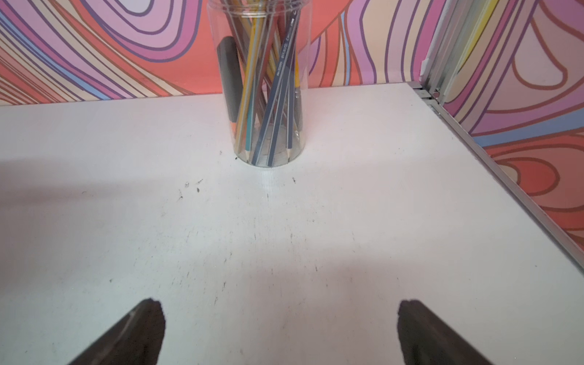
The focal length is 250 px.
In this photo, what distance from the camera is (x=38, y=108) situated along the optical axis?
1.117 feet

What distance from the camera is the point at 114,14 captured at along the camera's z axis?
338mm

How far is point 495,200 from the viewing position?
262mm

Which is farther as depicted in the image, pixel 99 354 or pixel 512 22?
pixel 512 22

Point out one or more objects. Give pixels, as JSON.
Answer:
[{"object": "clear pencil jar", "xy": [268, 88]}]

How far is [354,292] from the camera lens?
185 mm

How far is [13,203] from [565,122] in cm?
54.7

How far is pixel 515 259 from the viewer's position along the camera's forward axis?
213 millimetres

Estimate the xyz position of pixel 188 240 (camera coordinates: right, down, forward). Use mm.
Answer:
(-89, 46, 210)

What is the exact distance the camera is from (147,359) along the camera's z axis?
3.40 inches

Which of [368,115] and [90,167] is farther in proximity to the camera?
[368,115]

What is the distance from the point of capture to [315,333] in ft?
0.539

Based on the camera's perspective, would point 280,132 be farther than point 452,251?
Yes

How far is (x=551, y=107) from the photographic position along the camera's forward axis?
25.8 cm

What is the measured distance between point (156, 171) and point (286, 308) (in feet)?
0.644

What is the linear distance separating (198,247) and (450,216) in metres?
0.235

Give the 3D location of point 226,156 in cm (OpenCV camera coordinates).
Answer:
(-7.8, -2.8, 28.9)

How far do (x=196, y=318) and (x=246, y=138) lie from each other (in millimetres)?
165
